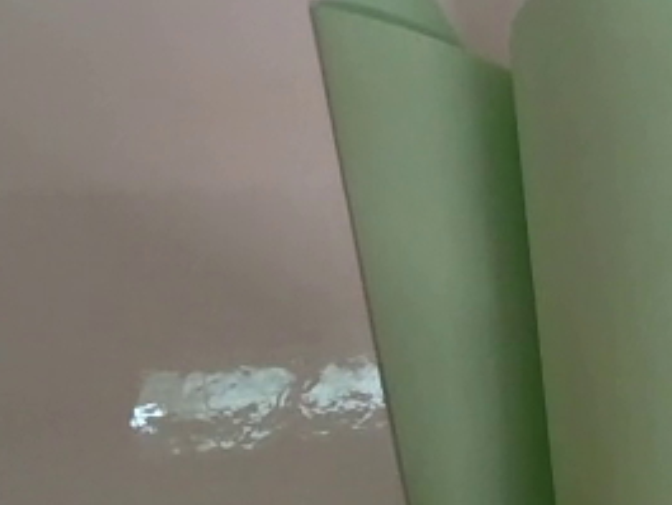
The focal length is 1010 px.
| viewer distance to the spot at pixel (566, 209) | 85 mm. |
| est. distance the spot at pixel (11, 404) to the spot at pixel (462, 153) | 47 mm. |
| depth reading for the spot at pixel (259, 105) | 93 mm. |
